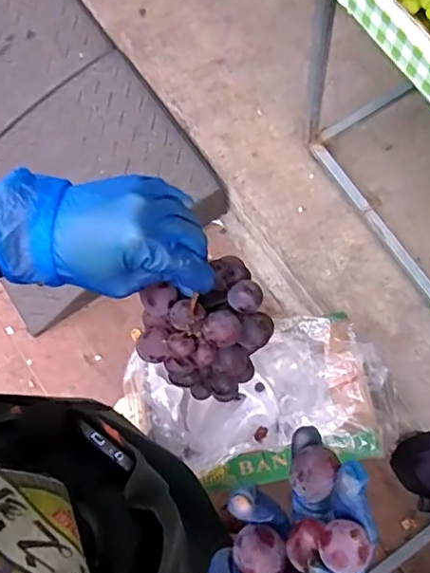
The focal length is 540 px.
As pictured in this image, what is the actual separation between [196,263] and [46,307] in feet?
3.697

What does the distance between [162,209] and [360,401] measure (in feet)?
2.543

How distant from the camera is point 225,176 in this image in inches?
51.92

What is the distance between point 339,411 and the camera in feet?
3.295

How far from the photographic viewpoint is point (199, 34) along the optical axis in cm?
142.5

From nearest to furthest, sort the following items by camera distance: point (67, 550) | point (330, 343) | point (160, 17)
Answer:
1. point (67, 550)
2. point (330, 343)
3. point (160, 17)

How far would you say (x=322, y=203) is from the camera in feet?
4.167

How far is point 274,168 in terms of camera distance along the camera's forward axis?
130.9cm

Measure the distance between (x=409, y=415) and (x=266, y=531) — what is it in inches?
37.61

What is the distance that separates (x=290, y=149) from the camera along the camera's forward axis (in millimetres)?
1314

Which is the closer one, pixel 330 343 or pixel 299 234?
pixel 330 343

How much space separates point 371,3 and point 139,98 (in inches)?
33.56

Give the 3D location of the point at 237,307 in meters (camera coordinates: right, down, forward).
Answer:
(0.017, 0.015, 0.377)

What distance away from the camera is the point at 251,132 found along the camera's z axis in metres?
1.342

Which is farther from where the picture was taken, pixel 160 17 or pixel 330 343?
pixel 160 17

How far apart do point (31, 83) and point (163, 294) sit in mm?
1296

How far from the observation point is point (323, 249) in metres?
1.258

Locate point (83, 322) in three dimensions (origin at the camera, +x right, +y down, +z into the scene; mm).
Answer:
(-326, 89, 1405)

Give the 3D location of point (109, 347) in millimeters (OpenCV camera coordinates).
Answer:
(-256, 152, 1382)

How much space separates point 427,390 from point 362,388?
224mm

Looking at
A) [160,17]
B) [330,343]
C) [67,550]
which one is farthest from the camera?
[160,17]

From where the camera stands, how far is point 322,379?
40.12 inches

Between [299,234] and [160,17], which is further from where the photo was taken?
[160,17]
